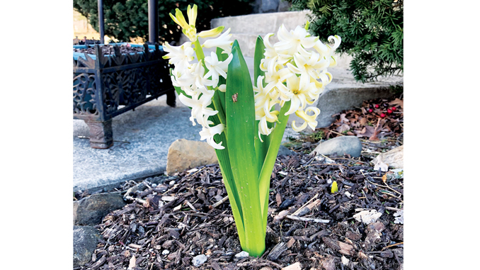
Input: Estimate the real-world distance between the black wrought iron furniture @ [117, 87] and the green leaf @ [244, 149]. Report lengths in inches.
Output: That's roughly 23.5 inches.
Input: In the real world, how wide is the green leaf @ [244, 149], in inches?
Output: My estimate is 1.1 inches.
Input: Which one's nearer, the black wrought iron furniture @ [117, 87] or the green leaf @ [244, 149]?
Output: I'd say the green leaf.
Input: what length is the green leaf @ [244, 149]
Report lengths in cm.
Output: Approximately 25.1 centimetres.
